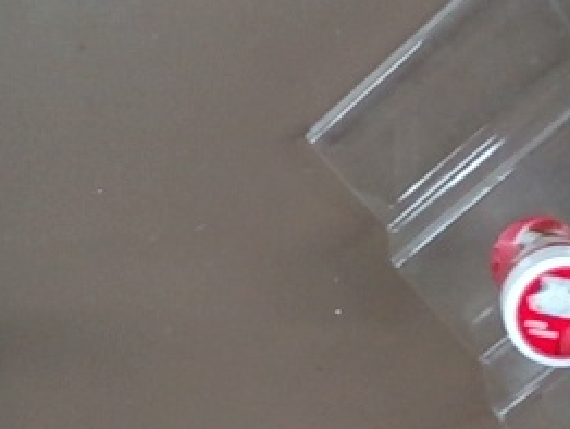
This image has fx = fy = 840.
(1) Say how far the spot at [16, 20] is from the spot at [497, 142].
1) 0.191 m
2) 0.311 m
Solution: 2
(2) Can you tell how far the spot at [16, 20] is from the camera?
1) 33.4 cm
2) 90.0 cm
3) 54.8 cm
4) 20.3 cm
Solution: 3
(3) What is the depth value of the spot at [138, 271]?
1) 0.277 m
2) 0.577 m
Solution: 2
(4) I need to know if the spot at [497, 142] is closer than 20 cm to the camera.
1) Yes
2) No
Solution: 2
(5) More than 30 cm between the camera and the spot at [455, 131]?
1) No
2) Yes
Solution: 2
